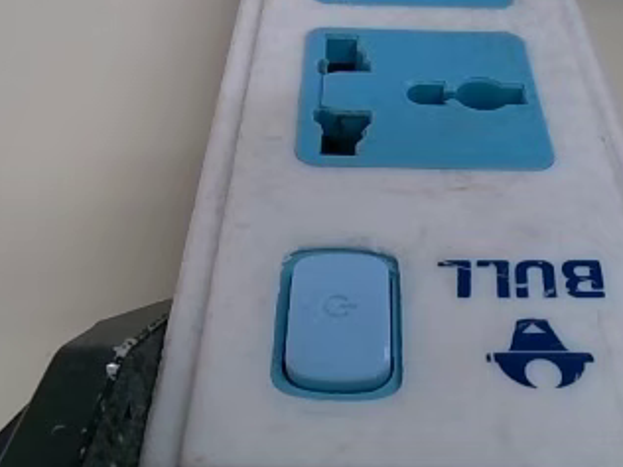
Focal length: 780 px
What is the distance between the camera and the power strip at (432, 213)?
Looks like 3.6 in.
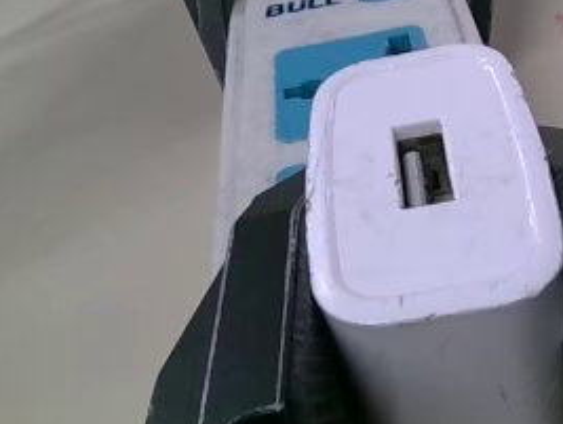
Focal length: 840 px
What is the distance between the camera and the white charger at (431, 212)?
Looks like 2.9 in.
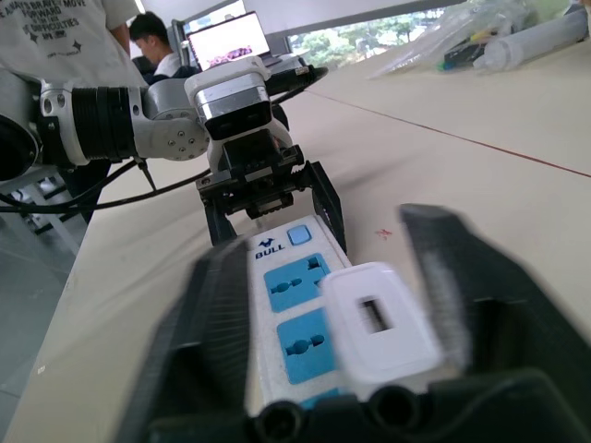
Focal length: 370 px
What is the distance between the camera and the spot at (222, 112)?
Looks like 8.0 in.
